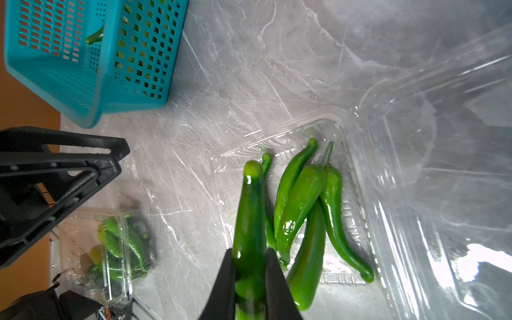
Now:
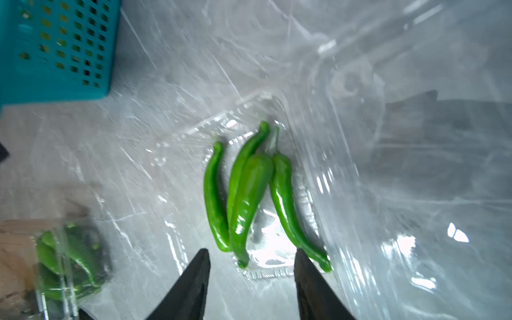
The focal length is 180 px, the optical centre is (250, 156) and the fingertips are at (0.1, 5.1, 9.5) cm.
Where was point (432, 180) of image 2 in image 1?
[483, 206]
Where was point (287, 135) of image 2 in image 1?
[335, 151]
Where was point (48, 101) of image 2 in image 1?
[126, 111]
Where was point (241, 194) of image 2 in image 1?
[293, 203]
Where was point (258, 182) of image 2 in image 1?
[312, 192]
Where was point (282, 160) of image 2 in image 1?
[334, 173]
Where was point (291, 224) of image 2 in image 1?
[337, 234]
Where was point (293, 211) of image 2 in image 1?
[340, 222]
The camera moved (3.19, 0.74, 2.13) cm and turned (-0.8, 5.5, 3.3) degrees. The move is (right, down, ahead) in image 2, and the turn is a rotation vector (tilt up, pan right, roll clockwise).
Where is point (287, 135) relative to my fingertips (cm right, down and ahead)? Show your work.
In image 1: (335, 151)
Lens distortion: small
Without the rotation = (335, 151) rotated by (0.8, -5.5, -3.3) degrees = (314, 145)
Disparity in x = 314 − 287 = 27 px
Pixels from centre = 314 − 250 = 64 px
Depth = (focal length × move right − pixels from centre × move ahead) ÷ disparity = (180 × 3.19 − 64 × 2.13) ÷ 27 = (574.2 − 136.32) ÷ 27 = 437.88 ÷ 27 = 16.2 cm
Right of the camera = (x − centre x) × depth ÷ focal length = (287 − 250) × 16.2 ÷ 180 = 3.3 cm
Down from the camera = (y − centre y) × depth ÷ focal length = (135 − 156) × 16.2 ÷ 180 = -1.9 cm
From the fingertips = (right, down, depth) − fingertips = (3.3, -1.9, 16.2) − (0.1, 5.1, 9.5) = (3.2, -7.0, 6.7) cm
If I closed now, would that point be between the fingertips? no
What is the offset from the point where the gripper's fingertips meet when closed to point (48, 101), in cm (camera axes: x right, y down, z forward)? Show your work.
In image 1: (126, 111)
Lens distortion: small
Without the rotation = (126, 111) rotated by (0.8, -5.5, -3.3) degrees = (95, 113)
Disparity in x = 95 − 48 = 47 px
Pixels from centre = 95 − 250 = -155 px
Depth = (focal length × move right − pixels from centre × move ahead) ÷ disparity = (180 × 3.19 − (-155) × 2.13) ÷ 47 = (574.2 − (-330.15)) ÷ 47 = 904.35 ÷ 47 = 19.2 cm
Right of the camera ≈ -21.6 cm
Down from the camera ≈ -5.5 cm
From the fingertips = (right, down, depth) − fingertips = (-21.6, -5.5, 19.2) − (0.1, 5.1, 9.5) = (-21.7, -10.6, 9.7) cm
If I closed now, would that point be between the fingertips? no
